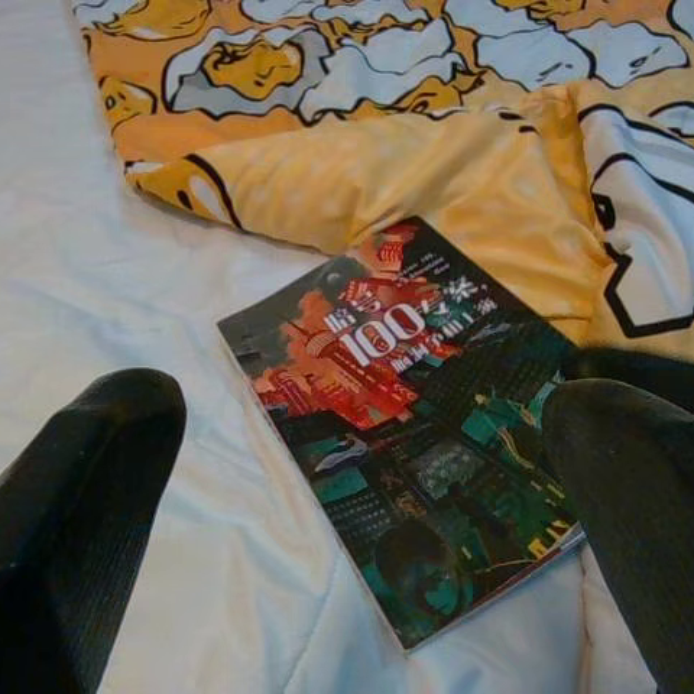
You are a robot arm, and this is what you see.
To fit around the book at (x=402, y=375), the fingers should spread 152 mm.
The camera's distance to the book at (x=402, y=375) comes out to 311 mm.
